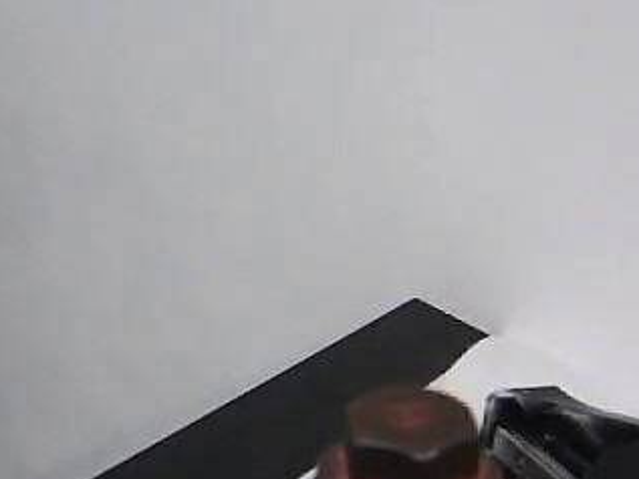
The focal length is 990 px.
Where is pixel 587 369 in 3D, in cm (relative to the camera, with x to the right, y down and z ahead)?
(18.7, 9.1, 68.4)

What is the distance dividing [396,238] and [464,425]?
65.2 cm

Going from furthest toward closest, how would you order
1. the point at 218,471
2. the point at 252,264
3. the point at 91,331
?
the point at 91,331 > the point at 252,264 > the point at 218,471

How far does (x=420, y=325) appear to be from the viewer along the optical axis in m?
0.711

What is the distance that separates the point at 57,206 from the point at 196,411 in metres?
0.236

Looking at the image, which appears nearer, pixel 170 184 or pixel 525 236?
pixel 525 236

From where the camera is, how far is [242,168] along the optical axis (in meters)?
0.821

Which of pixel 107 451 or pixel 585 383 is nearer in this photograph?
pixel 585 383

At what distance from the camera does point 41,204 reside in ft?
3.215

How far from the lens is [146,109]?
865 mm

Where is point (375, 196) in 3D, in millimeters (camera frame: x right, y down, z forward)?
(43, -33, 750)

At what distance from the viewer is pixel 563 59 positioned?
0.634 meters

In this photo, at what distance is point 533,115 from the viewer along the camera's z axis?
0.657 metres

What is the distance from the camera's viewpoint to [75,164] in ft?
3.073

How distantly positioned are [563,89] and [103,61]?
0.419m

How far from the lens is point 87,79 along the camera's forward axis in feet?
2.930

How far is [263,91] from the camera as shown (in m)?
0.785

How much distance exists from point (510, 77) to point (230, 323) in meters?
0.354

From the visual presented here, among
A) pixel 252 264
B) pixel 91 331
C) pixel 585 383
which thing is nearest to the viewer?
pixel 585 383

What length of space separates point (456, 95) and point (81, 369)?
523 mm

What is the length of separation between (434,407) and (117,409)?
937mm

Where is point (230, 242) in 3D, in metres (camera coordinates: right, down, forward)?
(-0.075, 0.003, 0.853)
